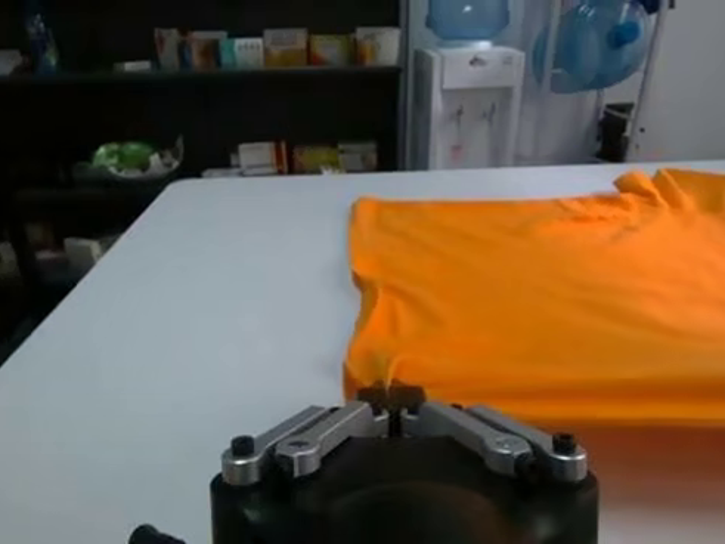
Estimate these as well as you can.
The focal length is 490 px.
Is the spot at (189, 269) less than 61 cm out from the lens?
yep

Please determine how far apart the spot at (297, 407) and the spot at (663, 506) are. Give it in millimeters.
It comes to 197 mm.

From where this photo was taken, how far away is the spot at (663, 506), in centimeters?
I'd say 23 cm.

